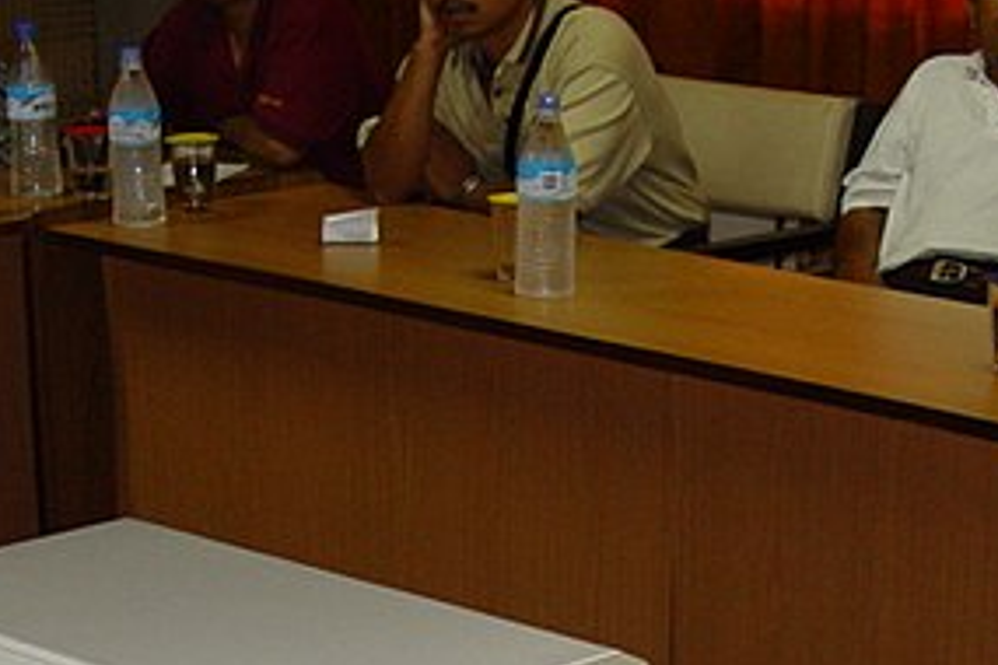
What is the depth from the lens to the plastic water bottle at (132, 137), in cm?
459.0
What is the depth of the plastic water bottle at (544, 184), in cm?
409.8
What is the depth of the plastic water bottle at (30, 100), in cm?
475.8
